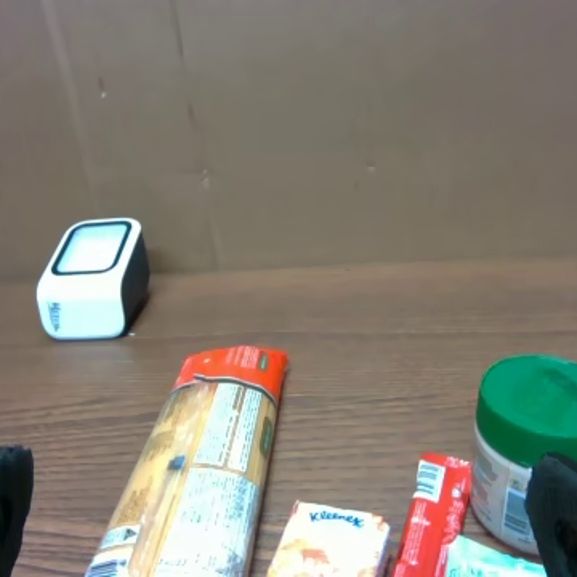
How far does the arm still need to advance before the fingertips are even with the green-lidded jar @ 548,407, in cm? About 13.2 centimetres along the axis.
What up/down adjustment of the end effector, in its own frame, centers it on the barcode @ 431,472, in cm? Go 16.1 centimetres down.
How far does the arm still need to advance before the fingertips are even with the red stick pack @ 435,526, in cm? About 13.0 centimetres along the axis.
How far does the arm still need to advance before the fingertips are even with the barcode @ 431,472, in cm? About 16.8 centimetres along the axis.
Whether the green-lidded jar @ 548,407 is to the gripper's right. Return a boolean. true
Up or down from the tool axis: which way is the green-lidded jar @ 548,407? It's down.
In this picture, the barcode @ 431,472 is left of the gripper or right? Right for the barcode @ 431,472.
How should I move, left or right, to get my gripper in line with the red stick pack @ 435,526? Easy: right.
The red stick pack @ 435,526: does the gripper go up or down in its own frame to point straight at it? The gripper should go down.
